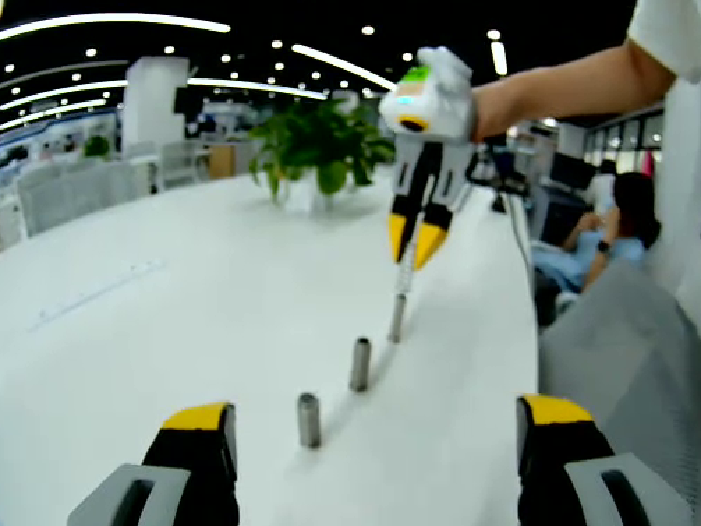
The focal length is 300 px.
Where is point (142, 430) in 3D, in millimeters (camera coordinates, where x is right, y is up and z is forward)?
(-181, -141, 176)

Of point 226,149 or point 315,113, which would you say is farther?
point 226,149

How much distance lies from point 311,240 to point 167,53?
596.7 centimetres

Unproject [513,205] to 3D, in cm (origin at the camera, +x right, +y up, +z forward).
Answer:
(76.0, 27.2, 121.9)

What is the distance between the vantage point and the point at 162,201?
820mm

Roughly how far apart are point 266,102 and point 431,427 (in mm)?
6663

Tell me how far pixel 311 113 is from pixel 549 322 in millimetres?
1052

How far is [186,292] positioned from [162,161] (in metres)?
2.866

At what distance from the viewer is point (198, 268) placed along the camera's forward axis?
44.2 centimetres

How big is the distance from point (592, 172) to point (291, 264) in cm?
331.1

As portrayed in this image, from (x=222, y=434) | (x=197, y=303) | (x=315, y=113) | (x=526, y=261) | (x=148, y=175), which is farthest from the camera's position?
(x=148, y=175)

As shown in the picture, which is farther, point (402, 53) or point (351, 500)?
point (402, 53)

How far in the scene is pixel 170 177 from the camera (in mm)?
2549

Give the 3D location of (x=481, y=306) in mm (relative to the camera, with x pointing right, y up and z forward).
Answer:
(195, -65, 408)

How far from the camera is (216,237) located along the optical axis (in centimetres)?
57.0

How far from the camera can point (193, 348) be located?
282 mm

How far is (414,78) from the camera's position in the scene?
20.9cm

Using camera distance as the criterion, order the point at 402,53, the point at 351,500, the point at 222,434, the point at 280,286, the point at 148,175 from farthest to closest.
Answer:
the point at 402,53 > the point at 148,175 > the point at 280,286 > the point at 351,500 > the point at 222,434

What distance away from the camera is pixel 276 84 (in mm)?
5507

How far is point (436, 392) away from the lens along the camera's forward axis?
25.7cm

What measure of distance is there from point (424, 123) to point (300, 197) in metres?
0.567

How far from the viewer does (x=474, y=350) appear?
0.315m

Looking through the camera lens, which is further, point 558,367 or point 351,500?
point 558,367
